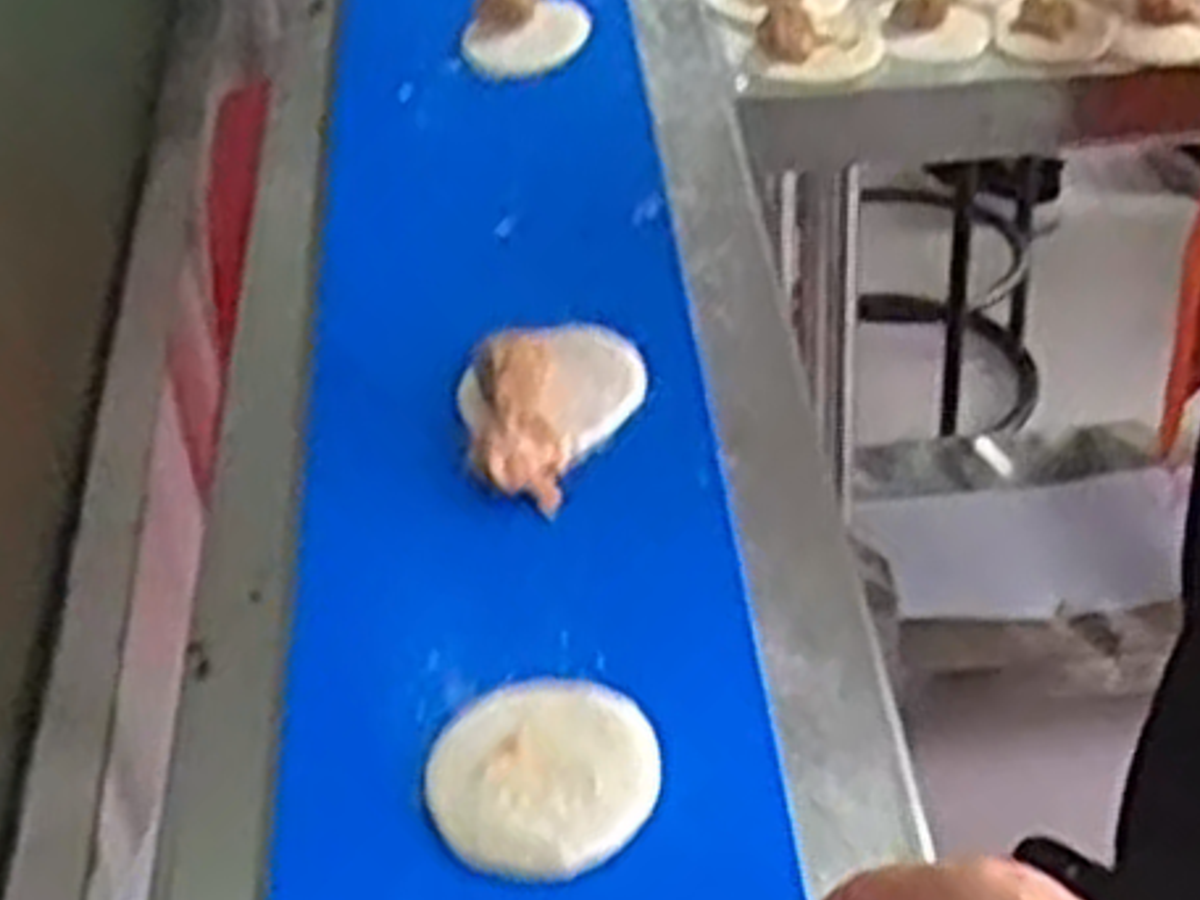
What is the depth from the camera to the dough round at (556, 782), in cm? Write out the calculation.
Edge pixels: (421, 784), (662, 784)
Actual size parallel to the image plane ≈ 9.5 cm
Size in the image = 662 - 421 = 241 px
Focal length ≈ 1840 px
Depth = focal length × actual size / size in the image = 1840 × 9.5 / 241 = 72.5 cm
